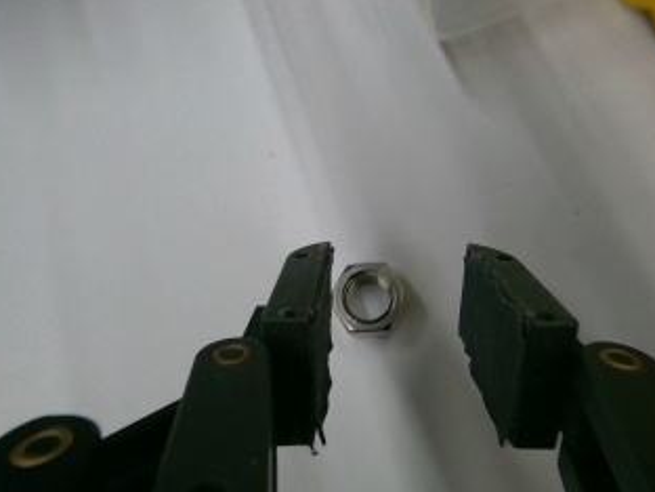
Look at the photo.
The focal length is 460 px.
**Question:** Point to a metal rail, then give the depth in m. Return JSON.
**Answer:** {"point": null, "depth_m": null}

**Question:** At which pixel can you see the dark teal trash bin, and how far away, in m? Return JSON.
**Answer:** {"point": null, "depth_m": null}

